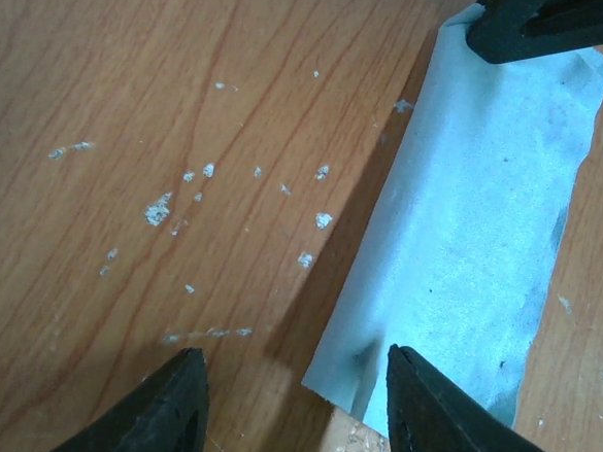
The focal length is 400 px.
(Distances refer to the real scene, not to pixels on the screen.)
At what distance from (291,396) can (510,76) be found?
12.4 centimetres

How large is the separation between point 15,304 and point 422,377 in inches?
3.53

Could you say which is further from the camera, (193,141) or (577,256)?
(577,256)

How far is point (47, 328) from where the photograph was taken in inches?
3.55

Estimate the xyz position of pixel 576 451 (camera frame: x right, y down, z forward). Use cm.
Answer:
(8.4, 6.9, 12.5)

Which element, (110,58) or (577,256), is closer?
(110,58)

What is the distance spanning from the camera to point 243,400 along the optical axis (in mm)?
100

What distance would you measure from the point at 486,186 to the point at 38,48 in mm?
132

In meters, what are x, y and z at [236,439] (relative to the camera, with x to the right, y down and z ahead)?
(-0.016, 0.053, 0.098)

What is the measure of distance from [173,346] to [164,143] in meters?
0.051

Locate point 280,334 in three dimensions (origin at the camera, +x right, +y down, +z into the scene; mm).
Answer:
(-5, 28, 105)

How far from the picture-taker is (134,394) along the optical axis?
6.8 cm

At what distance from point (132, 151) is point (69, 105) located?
0.062 ft

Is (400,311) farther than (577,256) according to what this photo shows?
No

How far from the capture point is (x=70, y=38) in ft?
0.330

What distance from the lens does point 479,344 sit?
0.393 ft

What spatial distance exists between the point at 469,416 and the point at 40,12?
0.427 ft

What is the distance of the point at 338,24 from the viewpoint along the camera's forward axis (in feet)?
0.405

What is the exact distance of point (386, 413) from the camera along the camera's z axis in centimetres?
10.8

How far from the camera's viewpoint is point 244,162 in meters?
0.109

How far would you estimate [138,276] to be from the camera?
3.83 inches
